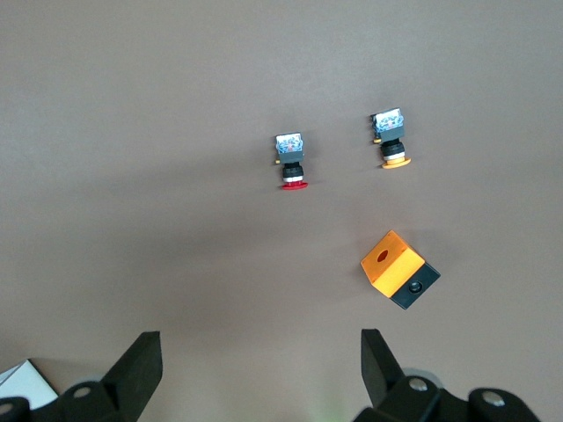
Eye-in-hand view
the depth at pixel 388,222? Tell me briefly. Answer: Roughly 20.3 inches from the viewpoint.
the depth at pixel 513,215? Tell me briefly. Answer: Roughly 20.1 inches from the viewpoint.
the depth at pixel 71,371? Tell me briefly. Answer: Roughly 23.3 inches from the viewpoint.
the depth at pixel 303,134? Tell me briefly. Answer: Roughly 18.8 inches from the viewpoint.
the depth at pixel 331,341? Tell me briefly. Answer: Roughly 22.7 inches from the viewpoint.
the depth at pixel 281,292? Tell me briefly. Answer: Roughly 21.6 inches from the viewpoint.
